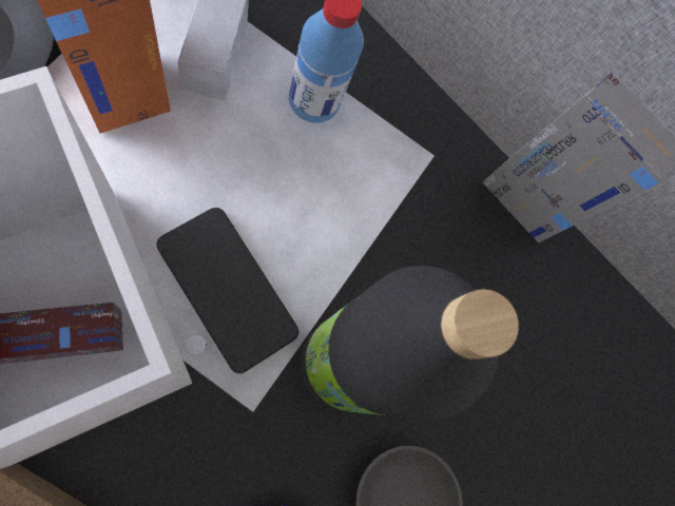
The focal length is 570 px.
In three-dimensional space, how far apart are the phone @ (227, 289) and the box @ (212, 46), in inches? 9.2 inches.
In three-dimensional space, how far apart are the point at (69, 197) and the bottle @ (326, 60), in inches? 10.1 inches.
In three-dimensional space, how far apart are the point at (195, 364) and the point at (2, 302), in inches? 7.1 inches.
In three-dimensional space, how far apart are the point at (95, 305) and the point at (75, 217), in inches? 4.2 inches.
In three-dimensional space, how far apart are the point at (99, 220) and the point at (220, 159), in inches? 10.5 inches.
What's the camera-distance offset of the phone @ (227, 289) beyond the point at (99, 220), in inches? 8.5 inches.
